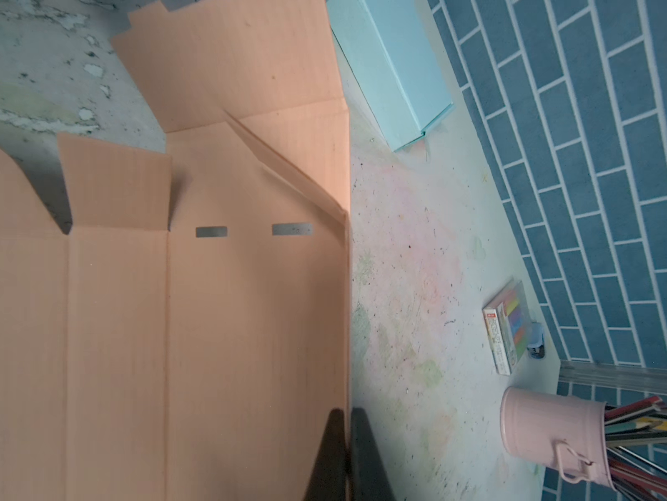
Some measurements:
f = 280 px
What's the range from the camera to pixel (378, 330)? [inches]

About 10.7 inches.

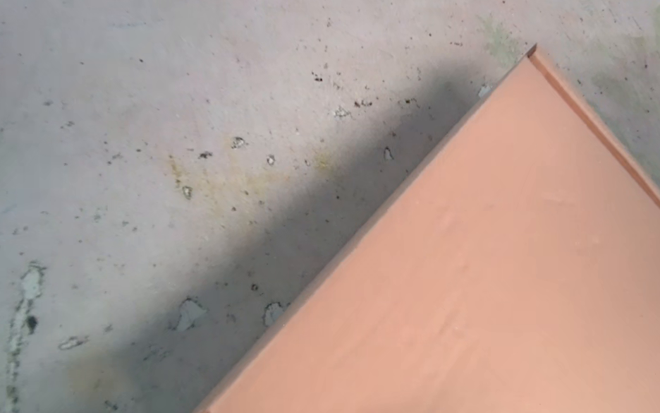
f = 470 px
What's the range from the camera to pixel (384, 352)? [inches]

About 4.0 inches.

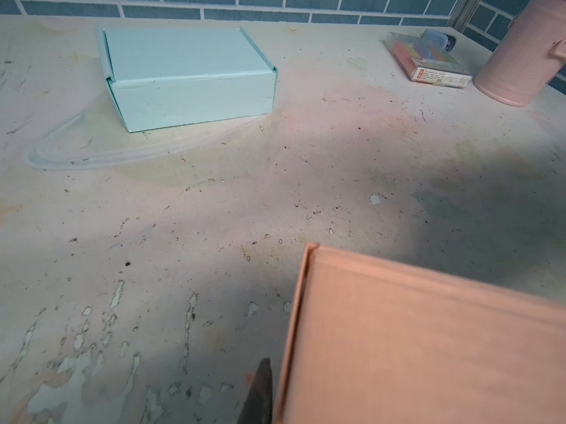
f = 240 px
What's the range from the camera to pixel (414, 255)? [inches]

About 7.6 inches.

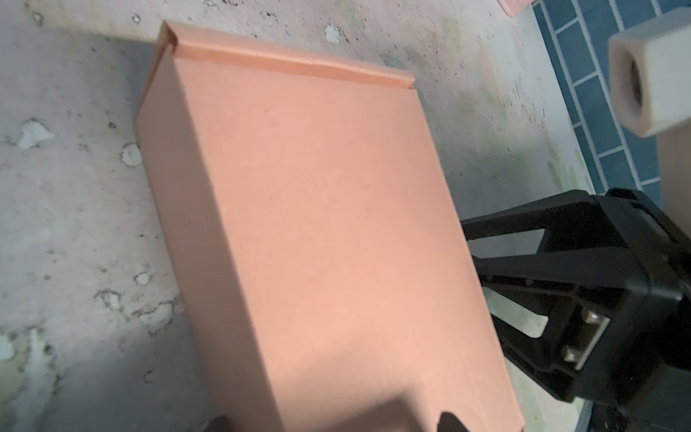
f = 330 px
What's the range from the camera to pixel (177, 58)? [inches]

About 3.2 inches.

